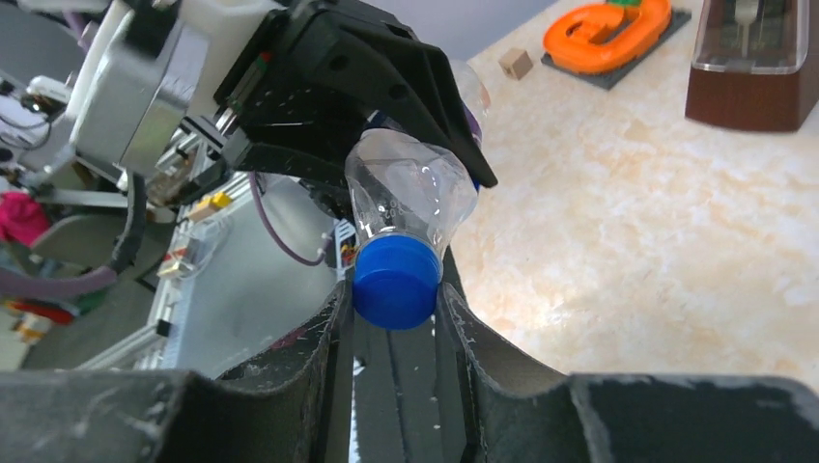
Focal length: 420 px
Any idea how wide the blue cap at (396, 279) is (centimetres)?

about 2.7 cm

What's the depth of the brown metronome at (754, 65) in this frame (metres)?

about 0.343 m

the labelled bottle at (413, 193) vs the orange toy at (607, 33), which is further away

the orange toy

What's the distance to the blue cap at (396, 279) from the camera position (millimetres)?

about 134 mm

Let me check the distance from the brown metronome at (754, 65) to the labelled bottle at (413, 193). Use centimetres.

about 35.6 cm

